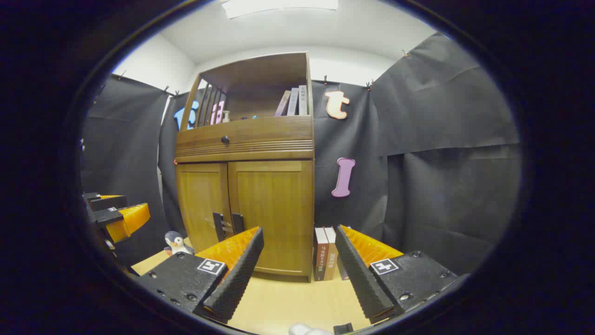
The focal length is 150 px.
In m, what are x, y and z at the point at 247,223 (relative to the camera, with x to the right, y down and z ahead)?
(-0.175, 0.205, 0.461)

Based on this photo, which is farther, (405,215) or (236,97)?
(236,97)

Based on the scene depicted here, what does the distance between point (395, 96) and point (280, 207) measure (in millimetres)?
995

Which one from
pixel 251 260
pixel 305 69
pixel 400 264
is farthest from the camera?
pixel 305 69

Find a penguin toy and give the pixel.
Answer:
(174,243)

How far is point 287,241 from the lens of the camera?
1.483 ft

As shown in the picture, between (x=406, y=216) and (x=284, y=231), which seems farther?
(x=406, y=216)

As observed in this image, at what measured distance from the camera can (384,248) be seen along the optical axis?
0.089 m

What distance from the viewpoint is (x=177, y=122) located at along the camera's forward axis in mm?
830

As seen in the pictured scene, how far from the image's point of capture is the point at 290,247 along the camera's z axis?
1.487ft

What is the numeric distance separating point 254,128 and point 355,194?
2.893 ft

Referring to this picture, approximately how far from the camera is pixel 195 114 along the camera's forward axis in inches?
33.61

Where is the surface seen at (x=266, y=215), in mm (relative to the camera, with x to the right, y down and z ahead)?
(-103, 162, 453)

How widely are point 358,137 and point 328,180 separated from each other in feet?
1.401

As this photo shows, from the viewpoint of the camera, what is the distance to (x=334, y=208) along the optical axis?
1.021 m

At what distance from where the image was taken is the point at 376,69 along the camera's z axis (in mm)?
1000

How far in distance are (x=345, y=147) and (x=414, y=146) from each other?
49.6 centimetres

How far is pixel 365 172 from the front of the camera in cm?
101.5
